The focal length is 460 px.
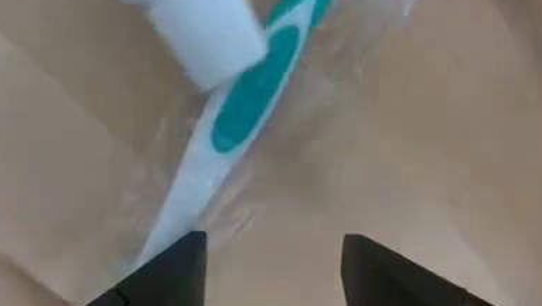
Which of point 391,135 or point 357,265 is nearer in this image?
point 357,265

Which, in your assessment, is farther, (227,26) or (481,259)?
(481,259)

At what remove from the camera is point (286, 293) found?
0.439 feet

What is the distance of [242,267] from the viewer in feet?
0.42

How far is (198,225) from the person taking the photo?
0.12m

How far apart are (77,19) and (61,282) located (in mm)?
71

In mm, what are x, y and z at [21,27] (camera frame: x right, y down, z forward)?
(-54, -27, 96)

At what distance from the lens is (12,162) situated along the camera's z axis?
0.11m

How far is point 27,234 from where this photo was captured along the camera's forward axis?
0.12 metres

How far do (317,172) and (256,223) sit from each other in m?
0.02

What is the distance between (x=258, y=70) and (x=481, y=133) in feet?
0.21

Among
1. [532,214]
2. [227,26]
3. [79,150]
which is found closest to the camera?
[227,26]

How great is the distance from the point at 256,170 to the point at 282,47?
0.03 metres

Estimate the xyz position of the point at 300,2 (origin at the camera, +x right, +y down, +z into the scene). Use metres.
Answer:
(0.006, -0.031, 0.097)

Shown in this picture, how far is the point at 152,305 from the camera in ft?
0.22

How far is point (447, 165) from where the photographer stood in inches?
4.88

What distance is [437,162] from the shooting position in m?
0.12

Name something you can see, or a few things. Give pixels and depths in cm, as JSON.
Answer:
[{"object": "teal-and-white toothbrush", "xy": [244, 112], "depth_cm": 10.1}]
